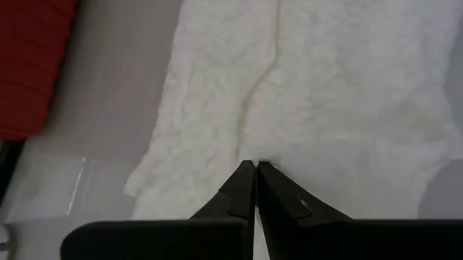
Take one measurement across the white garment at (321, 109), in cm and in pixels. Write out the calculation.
True size: about 29.4 cm
Edge pixels: (160, 109), (448, 109)
Apparent size = 448 - 160 = 288 px
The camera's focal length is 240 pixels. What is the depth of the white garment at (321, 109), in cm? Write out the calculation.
Distance from the camera = focal length * true size / apparent size = 240 * 29.4 / 288 = 24.5 cm
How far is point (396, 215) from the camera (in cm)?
19.4
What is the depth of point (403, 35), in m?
0.219
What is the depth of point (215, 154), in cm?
25.8
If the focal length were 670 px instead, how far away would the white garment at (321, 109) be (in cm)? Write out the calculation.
Distance from the camera = focal length * true size / apparent size = 670 * 29.4 / 288 = 68.4 cm
